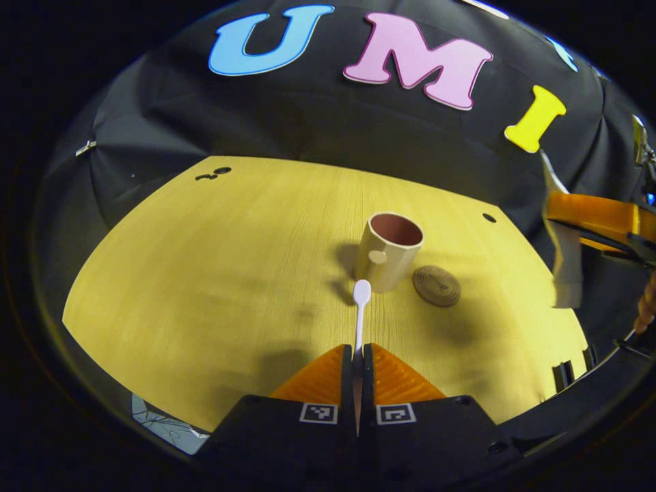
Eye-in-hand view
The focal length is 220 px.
What's the camera depth reading for pixel (404, 411)?
=> Roughly 57 mm
Which sits further from the lens, pixel (270, 239) or pixel (404, 196)?
=> Pixel (404, 196)
Pixel (462, 129) is how far from the camera?
=> Roughly 447 mm
what is distance of pixel (262, 120) to the camera
=> Roughly 517 mm
which of pixel (408, 342) and pixel (333, 104) does the camera see from farther away
=> Pixel (333, 104)
